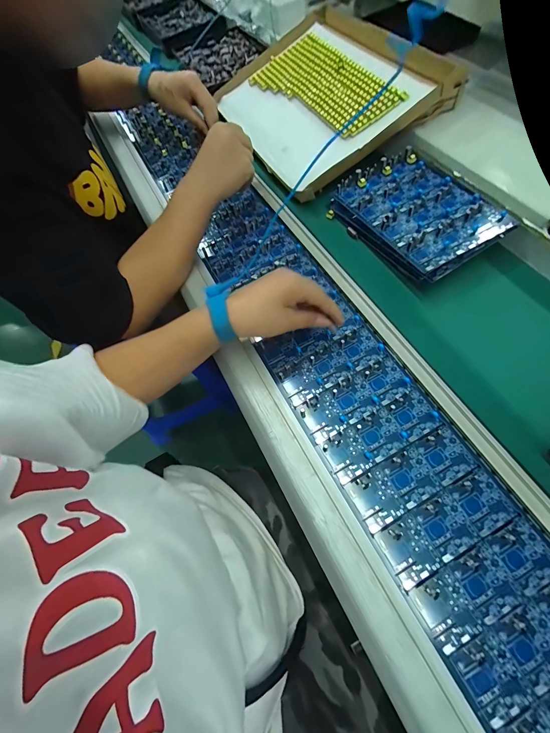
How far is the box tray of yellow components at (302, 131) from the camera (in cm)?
51.6
